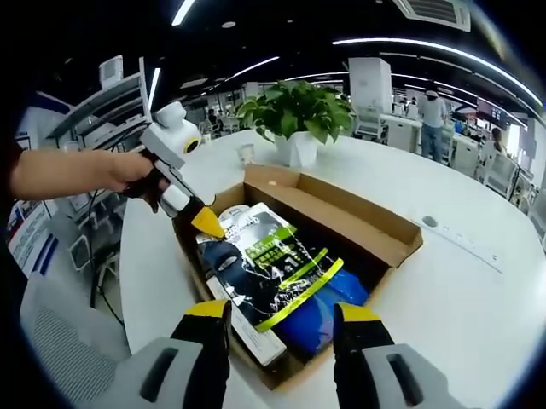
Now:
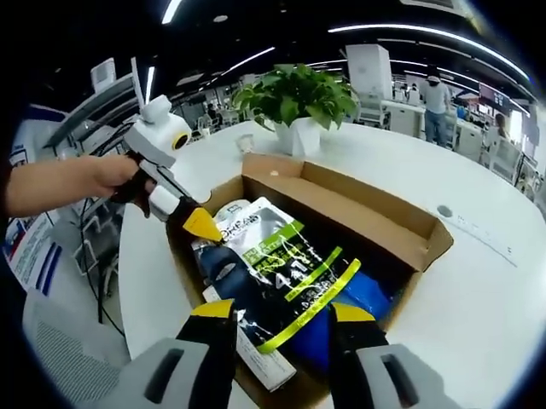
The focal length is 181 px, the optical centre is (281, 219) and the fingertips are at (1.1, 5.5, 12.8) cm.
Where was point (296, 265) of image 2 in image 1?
[289, 261]
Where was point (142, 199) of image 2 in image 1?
[151, 196]
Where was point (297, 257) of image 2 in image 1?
[290, 255]
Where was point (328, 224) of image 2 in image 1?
[318, 228]
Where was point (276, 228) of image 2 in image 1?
[273, 230]
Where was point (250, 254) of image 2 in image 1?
[250, 250]
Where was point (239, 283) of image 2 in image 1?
[239, 273]
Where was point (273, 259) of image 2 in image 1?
[270, 255]
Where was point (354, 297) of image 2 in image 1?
[337, 289]
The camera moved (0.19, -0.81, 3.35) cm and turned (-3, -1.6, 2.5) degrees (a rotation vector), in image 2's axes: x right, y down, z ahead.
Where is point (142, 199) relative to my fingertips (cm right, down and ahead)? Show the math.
Match in image 1: (151, 196)
Lens distortion: too large to triangulate
Depth ~ 18.1 cm
Right of the camera ~ -18.1 cm
Down from the camera ~ -2.5 cm
From the fingertips = (right, down, depth) - fingertips = (-18.1, -2.5, 18.1) - (1.1, 5.5, 12.8) = (-19.2, -8.0, 5.3) cm
Is that point where the fingertips would close? no
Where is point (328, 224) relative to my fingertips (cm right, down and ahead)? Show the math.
Match in image 1: (318, 228)
Lens distortion: small
Corrected for the turn = (318, 228) rotated by (3, 1.6, -2.5) degrees = (323, 217)
Parallax in y = 217 - 224 = -7 px, too small to triangulate
Depth ~ 18.4 cm
Right of the camera = (x - centre x) * depth / focal length = (328 - 281) * 18.4 / 181 = 4.8 cm
Down from the camera = (y - centre y) * depth / focal length = (224 - 219) * 18.4 / 181 = 0.5 cm
From the fingertips = (right, down, depth) - fingertips = (4.8, 0.5, 18.4) - (1.1, 5.5, 12.8) = (3.7, -5.0, 5.6) cm
Is that point where the fingertips would close? no
